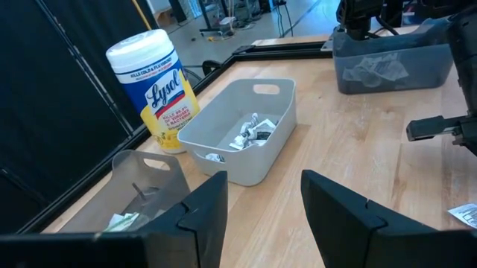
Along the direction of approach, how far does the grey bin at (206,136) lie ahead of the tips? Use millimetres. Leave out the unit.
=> 313
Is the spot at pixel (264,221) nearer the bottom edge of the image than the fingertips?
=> yes
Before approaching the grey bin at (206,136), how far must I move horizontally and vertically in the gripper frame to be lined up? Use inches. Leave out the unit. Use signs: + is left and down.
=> 2.9, 3.7
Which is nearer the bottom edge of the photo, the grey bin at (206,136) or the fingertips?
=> the fingertips
